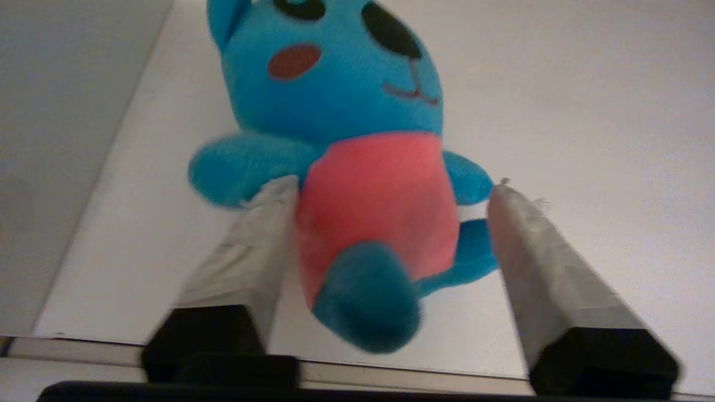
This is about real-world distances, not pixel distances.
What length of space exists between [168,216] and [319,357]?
104 mm

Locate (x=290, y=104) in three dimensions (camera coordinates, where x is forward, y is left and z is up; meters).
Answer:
(0.136, 0.025, 0.038)

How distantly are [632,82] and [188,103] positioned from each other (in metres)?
0.340

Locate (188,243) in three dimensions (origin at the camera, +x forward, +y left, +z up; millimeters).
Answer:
(181, 85, -19)

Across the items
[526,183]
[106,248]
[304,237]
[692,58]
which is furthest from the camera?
[692,58]

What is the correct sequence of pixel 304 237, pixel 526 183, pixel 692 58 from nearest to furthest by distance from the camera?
pixel 304 237, pixel 526 183, pixel 692 58

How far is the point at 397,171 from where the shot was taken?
131 mm

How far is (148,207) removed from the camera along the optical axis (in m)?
0.183

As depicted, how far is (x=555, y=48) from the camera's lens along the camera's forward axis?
0.294 meters

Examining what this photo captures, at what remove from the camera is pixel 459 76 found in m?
0.259

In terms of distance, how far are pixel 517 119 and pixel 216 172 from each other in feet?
0.699

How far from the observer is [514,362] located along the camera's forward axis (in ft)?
0.628

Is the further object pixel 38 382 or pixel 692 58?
pixel 692 58

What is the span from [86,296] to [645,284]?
310 millimetres

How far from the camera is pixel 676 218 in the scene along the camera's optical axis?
0.823 feet

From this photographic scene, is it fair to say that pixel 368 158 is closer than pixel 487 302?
Yes

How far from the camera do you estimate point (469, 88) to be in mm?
257

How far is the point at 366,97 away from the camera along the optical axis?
0.140 metres

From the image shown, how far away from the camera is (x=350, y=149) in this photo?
133 mm

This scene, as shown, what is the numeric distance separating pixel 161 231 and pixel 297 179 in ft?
0.307

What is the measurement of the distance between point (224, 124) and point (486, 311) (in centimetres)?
18.2

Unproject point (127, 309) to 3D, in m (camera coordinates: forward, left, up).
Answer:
(0.165, 0.106, -0.048)

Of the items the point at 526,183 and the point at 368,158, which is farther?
the point at 526,183
